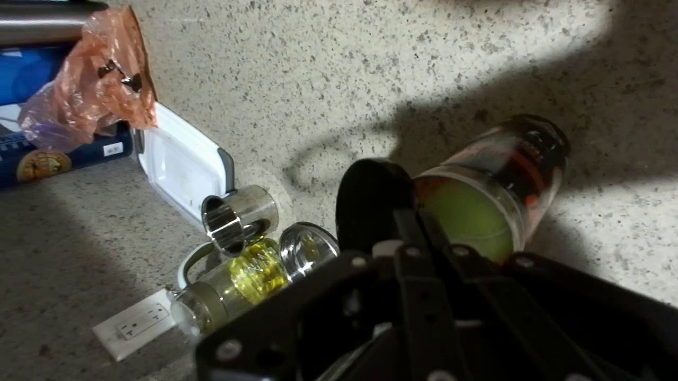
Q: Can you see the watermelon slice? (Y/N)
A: N.
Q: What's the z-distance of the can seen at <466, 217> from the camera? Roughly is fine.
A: The can seen at <466, 217> is at a depth of 8 inches.
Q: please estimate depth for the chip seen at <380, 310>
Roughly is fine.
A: I can't find the chip in this picture.
